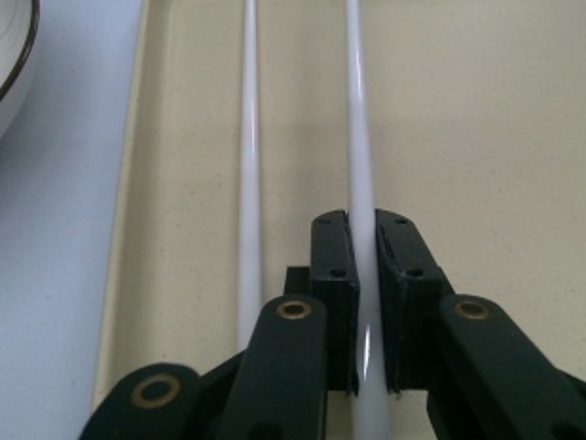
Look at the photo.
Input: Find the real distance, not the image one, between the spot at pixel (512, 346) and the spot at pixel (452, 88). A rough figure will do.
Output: 12 cm
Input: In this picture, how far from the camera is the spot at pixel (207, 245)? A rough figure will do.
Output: 12 cm
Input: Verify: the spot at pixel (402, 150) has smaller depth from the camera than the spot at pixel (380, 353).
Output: No
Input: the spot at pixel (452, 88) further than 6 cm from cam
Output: Yes
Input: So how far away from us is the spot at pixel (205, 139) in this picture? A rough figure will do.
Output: 14 cm
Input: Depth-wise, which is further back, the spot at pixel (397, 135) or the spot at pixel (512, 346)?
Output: The spot at pixel (397, 135)
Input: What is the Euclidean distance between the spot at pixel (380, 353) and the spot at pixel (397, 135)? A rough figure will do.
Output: 8 cm
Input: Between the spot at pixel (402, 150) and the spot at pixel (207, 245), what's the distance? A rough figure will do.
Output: 7 cm
